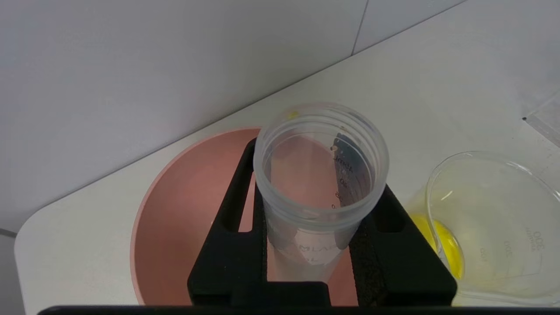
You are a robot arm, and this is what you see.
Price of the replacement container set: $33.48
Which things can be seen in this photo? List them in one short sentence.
There is a black gripper, two clear containers, a pink round dish-like object, something yellow, a white surface and a pale wall or panel.
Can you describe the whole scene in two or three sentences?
A black gripper holds a translucent, round-rimmed container above a pink, round dish-like object on a white surface. To the right is another clear container, with something yellow seen in or through it. A plain pale wall or panel rises behind them.
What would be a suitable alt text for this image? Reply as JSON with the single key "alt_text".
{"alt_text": "Black gripper holding a translucent container over a pink round object on a white surface"}
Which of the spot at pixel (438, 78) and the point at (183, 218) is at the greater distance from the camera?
the spot at pixel (438, 78)
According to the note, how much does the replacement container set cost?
$33.48
